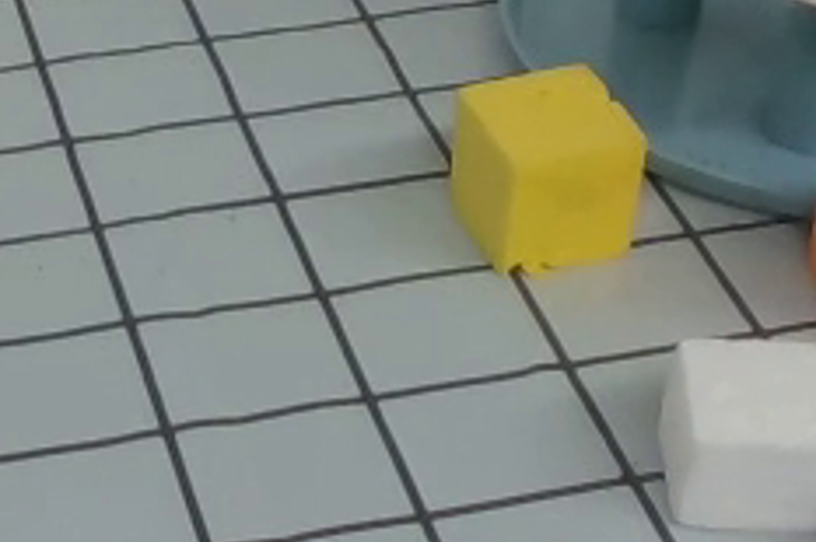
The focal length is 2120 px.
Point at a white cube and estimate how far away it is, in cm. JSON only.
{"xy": [761, 421], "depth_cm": 43.9}
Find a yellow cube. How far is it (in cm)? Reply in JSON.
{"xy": [551, 152], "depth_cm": 49.8}
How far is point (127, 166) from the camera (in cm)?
55.8
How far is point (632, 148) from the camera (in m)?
0.501
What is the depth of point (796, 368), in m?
0.450
